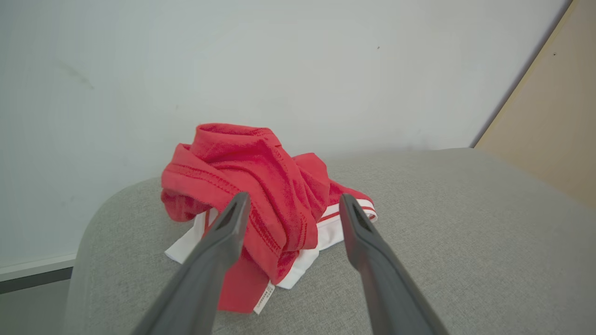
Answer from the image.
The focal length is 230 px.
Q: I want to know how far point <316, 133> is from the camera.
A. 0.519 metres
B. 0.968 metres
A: A.
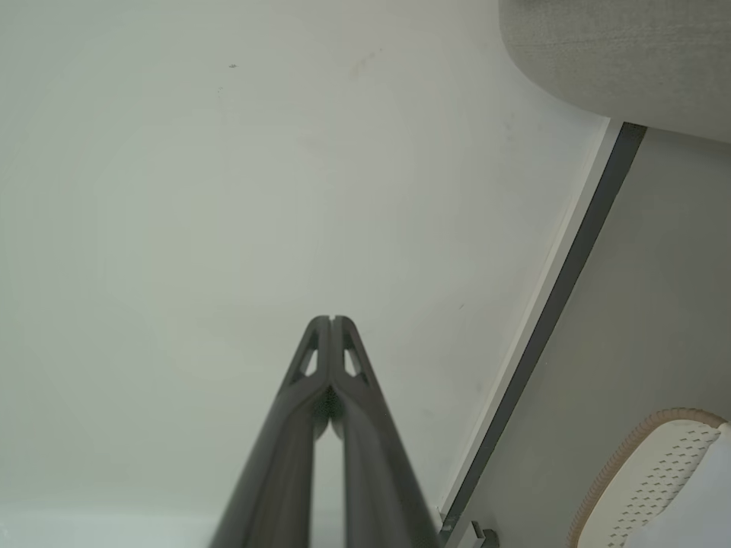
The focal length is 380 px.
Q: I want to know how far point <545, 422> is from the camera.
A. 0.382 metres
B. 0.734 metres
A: B.
